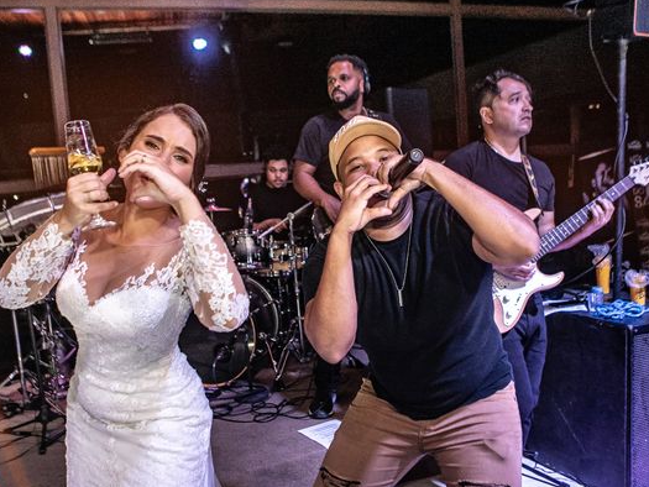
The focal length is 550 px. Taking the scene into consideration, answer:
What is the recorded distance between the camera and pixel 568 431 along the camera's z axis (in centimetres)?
344

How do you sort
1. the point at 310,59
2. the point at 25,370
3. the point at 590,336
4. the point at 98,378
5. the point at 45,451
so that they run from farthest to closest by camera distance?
1. the point at 310,59
2. the point at 25,370
3. the point at 45,451
4. the point at 590,336
5. the point at 98,378

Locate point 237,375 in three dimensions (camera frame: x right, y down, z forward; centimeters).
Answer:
(-85, 129, 545)

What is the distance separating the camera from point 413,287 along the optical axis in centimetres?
211

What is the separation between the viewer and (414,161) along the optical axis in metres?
1.74

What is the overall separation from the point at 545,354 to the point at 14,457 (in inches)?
146

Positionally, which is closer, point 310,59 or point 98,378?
point 98,378

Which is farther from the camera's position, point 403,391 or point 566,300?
point 566,300

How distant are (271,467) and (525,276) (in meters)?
1.95

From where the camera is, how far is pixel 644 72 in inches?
372

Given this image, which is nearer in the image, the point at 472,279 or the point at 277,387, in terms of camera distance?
the point at 472,279

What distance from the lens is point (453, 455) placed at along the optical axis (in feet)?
6.73

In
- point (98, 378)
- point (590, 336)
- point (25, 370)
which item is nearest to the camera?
point (98, 378)

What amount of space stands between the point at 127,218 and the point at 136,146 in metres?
0.28

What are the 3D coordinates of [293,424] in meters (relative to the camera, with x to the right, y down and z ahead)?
(-0.24, 1.38, 4.24)

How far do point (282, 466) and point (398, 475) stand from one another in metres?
1.58

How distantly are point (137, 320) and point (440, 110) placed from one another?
1197 cm

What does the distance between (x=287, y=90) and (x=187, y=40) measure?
310 cm

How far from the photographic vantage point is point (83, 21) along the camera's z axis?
11272 millimetres

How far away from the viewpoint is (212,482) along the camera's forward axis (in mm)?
2149

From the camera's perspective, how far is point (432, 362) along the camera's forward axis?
2.08 meters

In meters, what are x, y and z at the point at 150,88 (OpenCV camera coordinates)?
(-4.64, -4.13, 14.56)

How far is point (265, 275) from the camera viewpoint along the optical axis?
5635 mm
